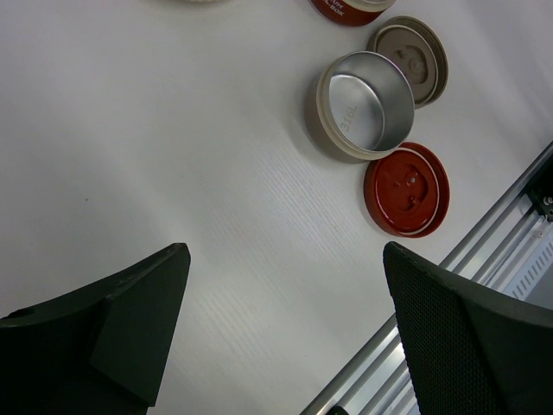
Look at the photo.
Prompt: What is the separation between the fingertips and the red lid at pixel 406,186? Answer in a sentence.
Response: The gap from the gripper tips to the red lid at pixel 406,186 is around 313 millimeters.

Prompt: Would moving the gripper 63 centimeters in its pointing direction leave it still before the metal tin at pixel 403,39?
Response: no

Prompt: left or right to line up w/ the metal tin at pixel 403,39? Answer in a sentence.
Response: Horizontally, the metal tin at pixel 403,39 is offset from the gripper to the right.

